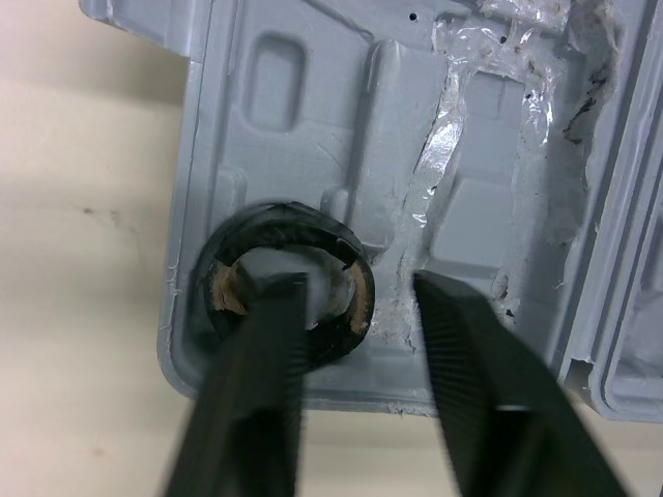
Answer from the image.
1. Give me the difference in range between the grey plastic tool case at (310, 105) and point (118, 24), the first being farther. Use millimeters.
Around 28 mm deeper.
2. Is the camera more than 200 mm away from the black tape roll at (282, 218)? Yes or no?
No.
3. How much distance separates the camera from point (84, 400) in millimeters?
126 mm or so.
4. Estimate the distance between the camera and point (604, 208). Use millimeters.
The depth is 122 mm.
5. Relative to the camera, is point (656, 380) nearer than point (456, 156)? Yes or no?
No.
6. Depth reading at point (107, 335) in millimeters?
About 123 mm from the camera.
